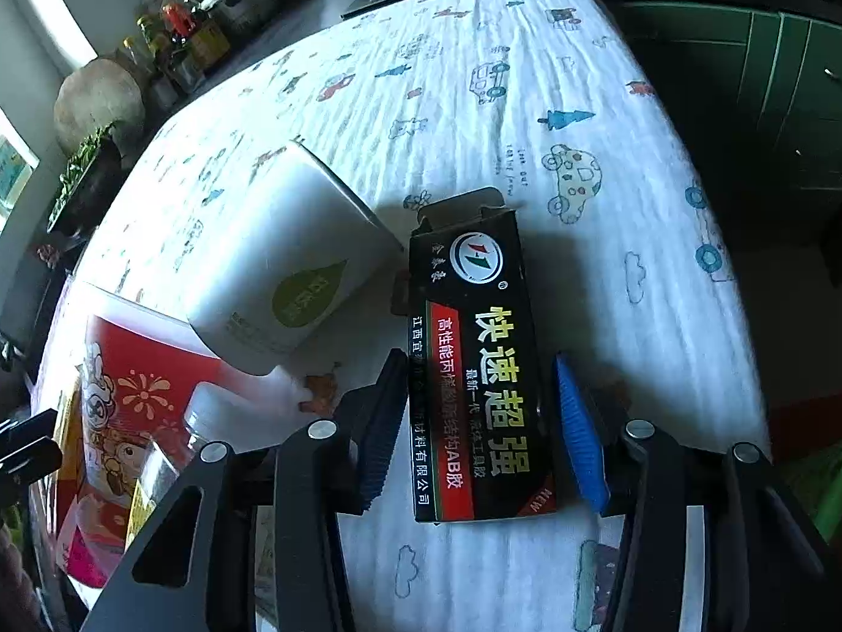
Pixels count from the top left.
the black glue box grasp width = 4.0 cm
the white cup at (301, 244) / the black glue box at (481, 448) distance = 9.1 cm
